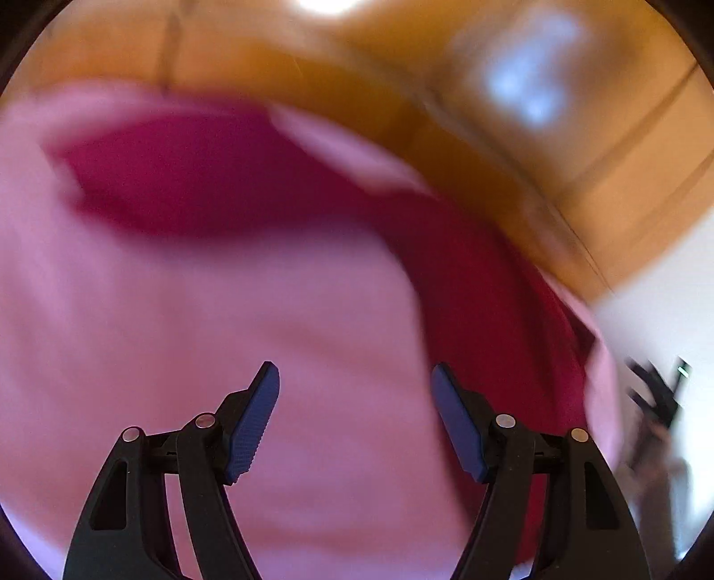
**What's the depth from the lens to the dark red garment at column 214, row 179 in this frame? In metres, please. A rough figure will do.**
0.23

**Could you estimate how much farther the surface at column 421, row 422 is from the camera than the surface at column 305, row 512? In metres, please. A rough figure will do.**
0.08

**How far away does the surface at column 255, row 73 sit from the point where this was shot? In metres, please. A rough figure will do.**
0.24

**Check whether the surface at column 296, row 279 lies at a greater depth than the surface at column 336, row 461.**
yep

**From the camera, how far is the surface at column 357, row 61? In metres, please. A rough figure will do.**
0.23

